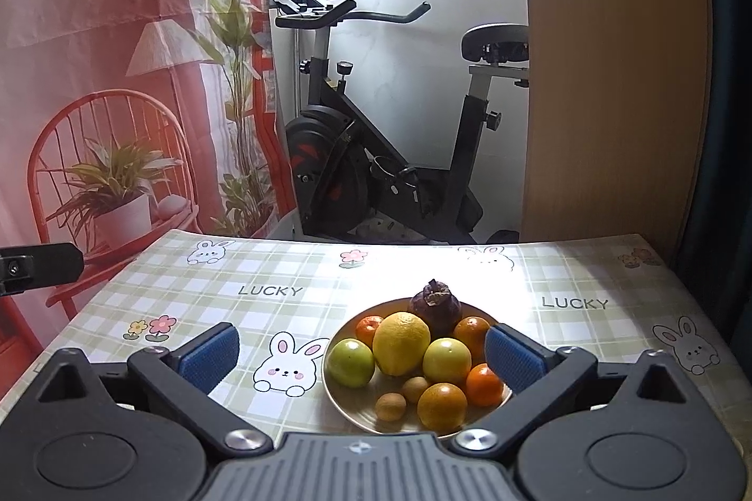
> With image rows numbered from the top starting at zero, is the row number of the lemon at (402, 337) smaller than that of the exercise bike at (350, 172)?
no
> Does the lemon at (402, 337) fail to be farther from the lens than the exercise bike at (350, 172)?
yes
